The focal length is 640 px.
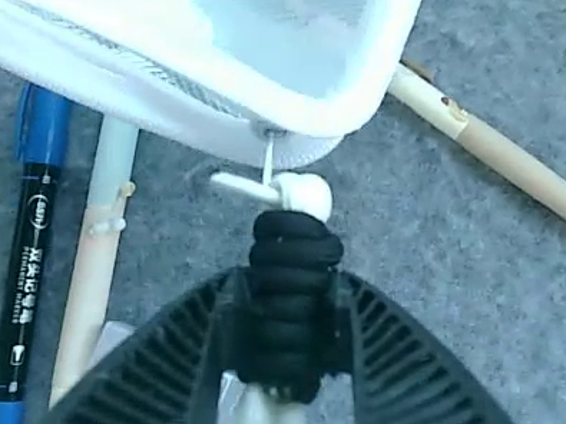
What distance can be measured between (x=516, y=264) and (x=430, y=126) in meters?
0.055

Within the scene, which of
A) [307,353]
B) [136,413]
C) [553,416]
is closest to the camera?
[136,413]

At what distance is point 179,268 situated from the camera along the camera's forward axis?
0.722 feet

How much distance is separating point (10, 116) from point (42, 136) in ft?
0.070

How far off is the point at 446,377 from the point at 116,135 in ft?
0.514

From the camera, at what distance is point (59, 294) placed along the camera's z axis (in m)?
0.222

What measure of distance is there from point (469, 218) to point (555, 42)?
73 millimetres

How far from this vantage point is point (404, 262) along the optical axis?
0.216 m

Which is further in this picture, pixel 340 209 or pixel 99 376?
pixel 340 209

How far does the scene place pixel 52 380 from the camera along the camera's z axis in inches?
8.56

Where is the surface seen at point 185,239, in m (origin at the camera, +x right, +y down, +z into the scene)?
(-0.033, 0.009, 0.222)

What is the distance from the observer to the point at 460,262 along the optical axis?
0.215 metres

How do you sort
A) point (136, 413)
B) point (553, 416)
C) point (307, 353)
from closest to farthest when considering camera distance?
point (136, 413), point (307, 353), point (553, 416)

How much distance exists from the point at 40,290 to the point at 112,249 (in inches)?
1.10

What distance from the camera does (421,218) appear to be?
0.713 ft

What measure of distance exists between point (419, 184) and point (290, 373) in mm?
115

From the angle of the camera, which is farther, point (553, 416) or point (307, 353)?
point (553, 416)

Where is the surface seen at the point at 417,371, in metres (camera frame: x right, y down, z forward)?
(0.020, 0.024, 0.098)

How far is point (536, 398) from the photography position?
0.207 m

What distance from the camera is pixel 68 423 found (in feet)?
0.288

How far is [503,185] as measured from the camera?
21.8cm

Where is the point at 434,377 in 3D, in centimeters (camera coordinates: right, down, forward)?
(2.2, 2.4, 9.6)
